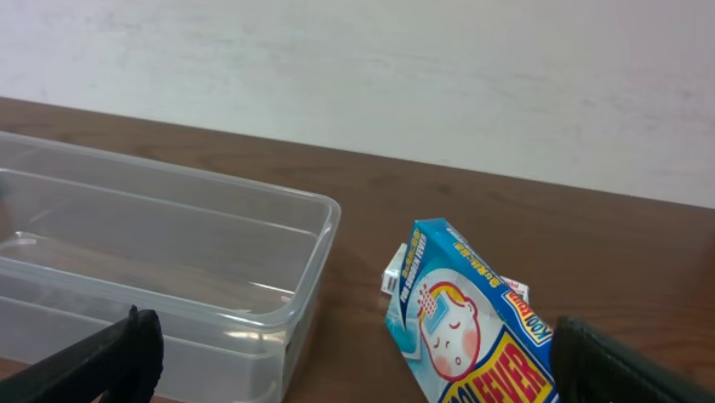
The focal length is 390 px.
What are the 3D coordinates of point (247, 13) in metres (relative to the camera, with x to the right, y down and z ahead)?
(-0.147, -0.251, 0.523)

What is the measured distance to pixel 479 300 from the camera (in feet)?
0.727

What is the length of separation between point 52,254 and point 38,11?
0.434 meters

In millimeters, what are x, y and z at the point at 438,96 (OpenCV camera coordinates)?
(112, -146, 546)

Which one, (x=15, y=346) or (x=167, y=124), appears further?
(x=167, y=124)

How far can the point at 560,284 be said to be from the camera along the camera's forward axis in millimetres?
391

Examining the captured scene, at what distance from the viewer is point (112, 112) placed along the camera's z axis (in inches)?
24.40

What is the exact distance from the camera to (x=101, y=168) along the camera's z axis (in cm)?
30.0

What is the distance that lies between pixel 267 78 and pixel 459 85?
0.889 ft

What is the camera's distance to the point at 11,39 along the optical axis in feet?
1.913

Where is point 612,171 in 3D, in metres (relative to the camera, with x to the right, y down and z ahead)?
(0.376, -0.044, 0.578)

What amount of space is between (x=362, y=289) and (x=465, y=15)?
369 millimetres

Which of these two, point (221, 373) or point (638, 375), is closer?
point (638, 375)

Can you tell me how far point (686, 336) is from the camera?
1.137 feet

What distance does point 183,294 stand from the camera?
31.9cm

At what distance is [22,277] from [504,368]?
0.260 m

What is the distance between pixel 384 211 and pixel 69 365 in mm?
415

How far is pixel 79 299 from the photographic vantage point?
0.688ft

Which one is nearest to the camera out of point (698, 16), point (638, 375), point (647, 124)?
point (638, 375)

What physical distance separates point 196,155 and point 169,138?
7.4 cm

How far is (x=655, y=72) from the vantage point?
0.509m

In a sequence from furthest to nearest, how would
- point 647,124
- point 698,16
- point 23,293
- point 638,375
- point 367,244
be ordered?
point 647,124, point 698,16, point 367,244, point 23,293, point 638,375
